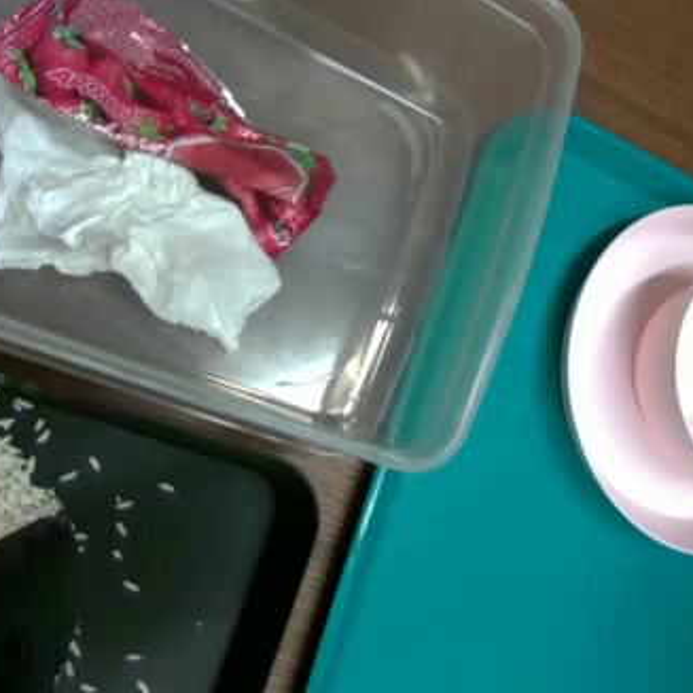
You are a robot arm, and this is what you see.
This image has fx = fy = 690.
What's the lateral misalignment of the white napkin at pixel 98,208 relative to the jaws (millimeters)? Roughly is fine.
left 117 mm
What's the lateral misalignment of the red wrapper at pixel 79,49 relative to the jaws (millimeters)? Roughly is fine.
left 123 mm
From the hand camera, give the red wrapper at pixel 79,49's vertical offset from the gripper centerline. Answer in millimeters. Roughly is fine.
up 49 mm
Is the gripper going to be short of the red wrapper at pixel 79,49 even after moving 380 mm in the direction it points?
no
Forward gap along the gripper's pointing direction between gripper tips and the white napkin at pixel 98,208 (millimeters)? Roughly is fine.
approx. 176 mm
